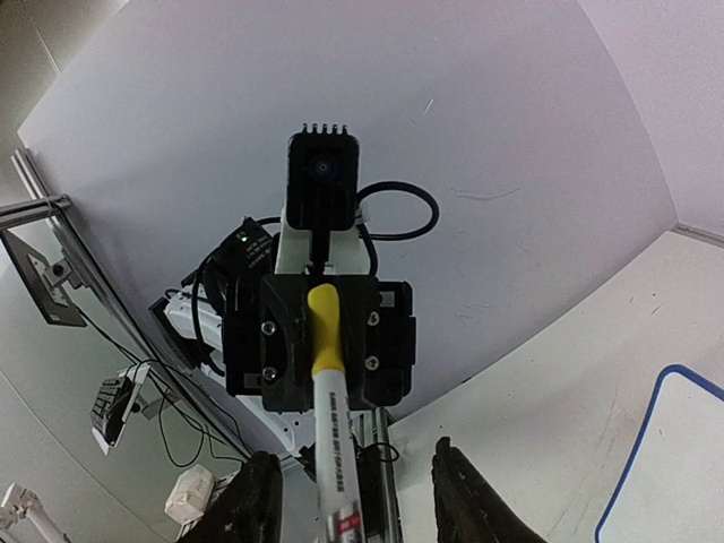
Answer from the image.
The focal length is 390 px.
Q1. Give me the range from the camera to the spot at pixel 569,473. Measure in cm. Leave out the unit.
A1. 38.8

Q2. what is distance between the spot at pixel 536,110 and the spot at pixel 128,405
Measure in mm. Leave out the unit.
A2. 941

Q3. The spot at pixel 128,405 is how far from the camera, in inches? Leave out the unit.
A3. 25.9

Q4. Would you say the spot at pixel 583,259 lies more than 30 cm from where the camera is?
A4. Yep.

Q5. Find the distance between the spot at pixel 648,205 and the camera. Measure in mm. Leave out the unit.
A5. 620

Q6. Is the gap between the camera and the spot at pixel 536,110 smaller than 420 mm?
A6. Nope.

